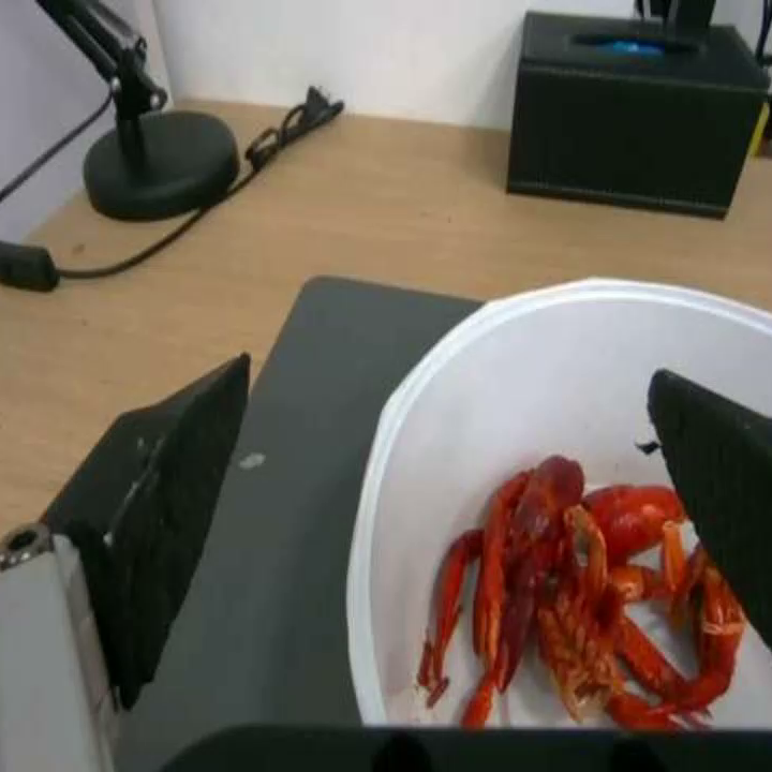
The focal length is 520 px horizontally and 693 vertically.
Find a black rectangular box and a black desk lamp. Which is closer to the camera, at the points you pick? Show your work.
Black rectangular box: at (638, 114), depth ≈ 44.1 cm
Black desk lamp: at (162, 164), depth ≈ 49.1 cm
Compare the depths: 44.1 < 49.1
Closer to the camera: black rectangular box
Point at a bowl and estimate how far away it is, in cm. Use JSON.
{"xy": [545, 373], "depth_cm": 25.1}
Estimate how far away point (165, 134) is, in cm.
52.6
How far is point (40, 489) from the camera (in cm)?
30.3
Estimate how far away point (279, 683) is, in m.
0.239
